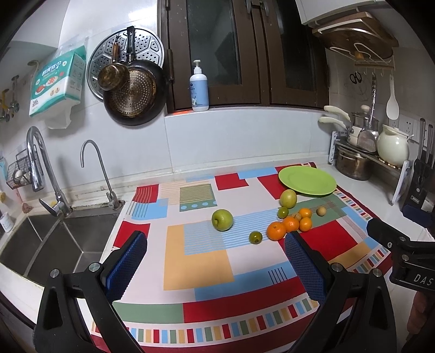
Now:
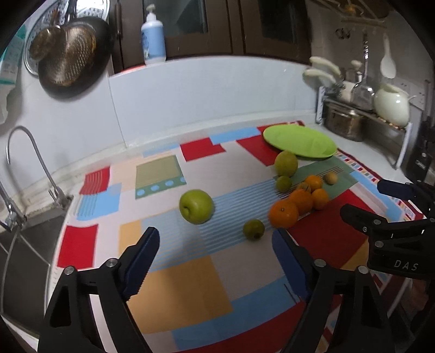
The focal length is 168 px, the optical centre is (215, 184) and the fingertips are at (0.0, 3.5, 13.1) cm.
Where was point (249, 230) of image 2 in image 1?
[252, 237]
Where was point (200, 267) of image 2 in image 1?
[219, 255]
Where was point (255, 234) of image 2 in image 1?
[255, 240]
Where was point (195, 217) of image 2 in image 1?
[221, 226]
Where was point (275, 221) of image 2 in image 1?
[269, 234]
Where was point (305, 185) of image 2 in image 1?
[297, 215]
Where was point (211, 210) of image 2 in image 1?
[231, 223]
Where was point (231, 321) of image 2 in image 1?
[231, 286]
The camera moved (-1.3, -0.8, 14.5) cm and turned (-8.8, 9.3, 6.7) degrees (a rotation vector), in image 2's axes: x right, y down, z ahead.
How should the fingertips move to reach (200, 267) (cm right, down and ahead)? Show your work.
Same point in image 1: (219, 255)
Lens distortion: small
Without the rotation = (219, 255) rotated by (8.8, -9.3, -6.7) degrees = (199, 227)
Shift in y = 227 - 267 = -40 px
Pixels from centre = 227 - 184 = 43 px
Depth = (focal length * move down - pixels from centre * move ahead) / shift = (168 * (-0.8) - 43 * 14.5) / (-40) = (-134.4 - 623.5) / (-40) = -757.9 / (-40) = 18.9 cm
Right of the camera ≈ -1.9 cm
Down from the camera ≈ 10.3 cm
Offset = (right, down, depth) - fingertips = (-1.9, 10.3, 18.9) - (0.0, 3.5, 13.1) = (-1.9, 6.8, 5.8) cm
Between the fingers? no
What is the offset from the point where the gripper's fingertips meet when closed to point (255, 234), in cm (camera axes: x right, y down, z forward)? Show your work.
Same point in image 1: (255, 240)
Lens distortion: too large to triangulate
Estimated depth ≈ 19.8 cm
Right of the camera ≈ 4.9 cm
Down from the camera ≈ 6.2 cm
Offset = (right, down, depth) - fingertips = (4.9, 6.2, 19.8) - (0.0, 3.5, 13.1) = (4.9, 2.7, 6.7) cm
Between the fingers? no
